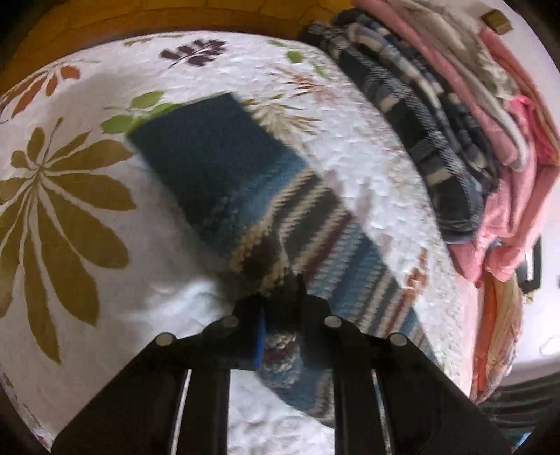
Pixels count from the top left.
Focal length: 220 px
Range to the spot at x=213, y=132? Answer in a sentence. Measured from the camera, the spot at x=213, y=132 is 13.7 cm away.
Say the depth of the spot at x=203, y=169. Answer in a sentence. The spot at x=203, y=169 sits 12.5 cm from the camera.
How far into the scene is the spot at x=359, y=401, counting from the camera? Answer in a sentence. The depth at the spot at x=359, y=401 is 4.1 cm.
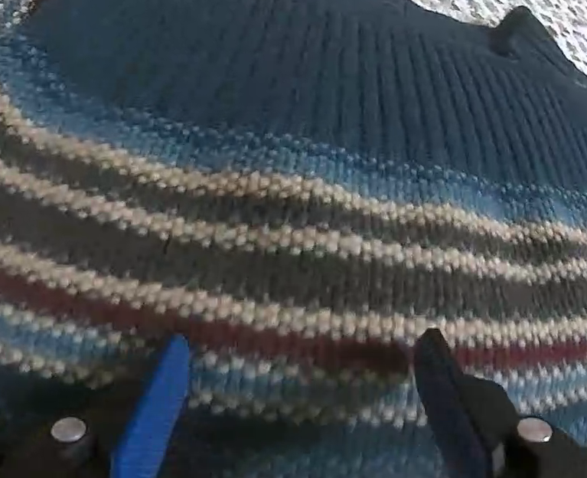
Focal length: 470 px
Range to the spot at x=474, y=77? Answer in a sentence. Measured from the camera, the spot at x=474, y=77 is 20.2 cm away.
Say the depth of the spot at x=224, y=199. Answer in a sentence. The spot at x=224, y=199 sits 15.1 cm from the camera.
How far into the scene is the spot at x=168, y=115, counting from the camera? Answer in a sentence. The depth at the spot at x=168, y=115 is 16.0 cm.
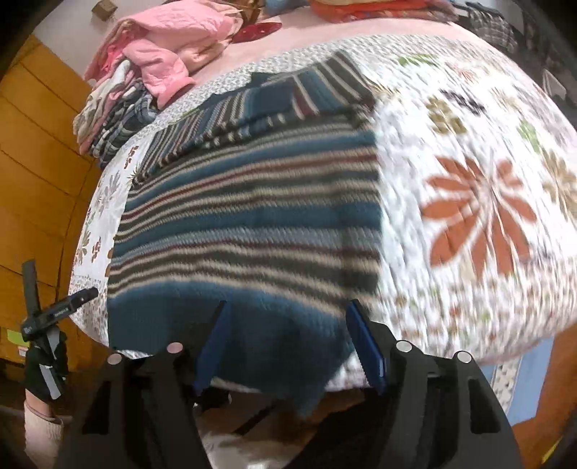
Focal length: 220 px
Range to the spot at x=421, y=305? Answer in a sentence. Measured from the camera, the spot at x=421, y=305 is 16.4 cm away.
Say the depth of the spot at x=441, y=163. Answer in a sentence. The spot at x=441, y=163 sits 20.1 cm from the camera.
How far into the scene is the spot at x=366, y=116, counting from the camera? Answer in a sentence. The depth at the spot at x=366, y=116 is 24.6 cm.
